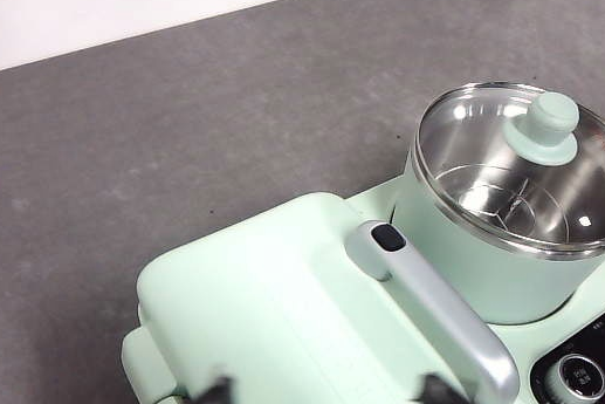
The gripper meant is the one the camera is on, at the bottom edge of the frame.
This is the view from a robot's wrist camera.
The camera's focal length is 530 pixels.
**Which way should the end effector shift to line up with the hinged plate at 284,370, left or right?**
left

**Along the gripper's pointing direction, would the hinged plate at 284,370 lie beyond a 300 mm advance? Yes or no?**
no

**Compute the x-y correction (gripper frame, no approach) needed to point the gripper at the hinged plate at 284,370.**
left: 27 mm; down: 97 mm

